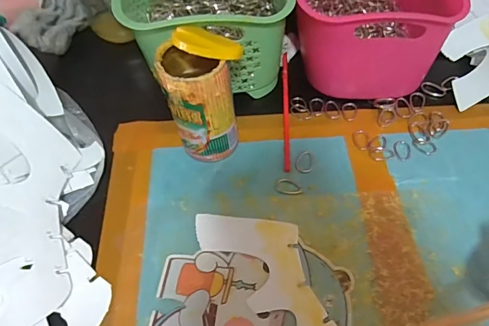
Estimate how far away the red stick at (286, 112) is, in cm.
48.9
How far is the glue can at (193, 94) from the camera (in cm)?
40.9
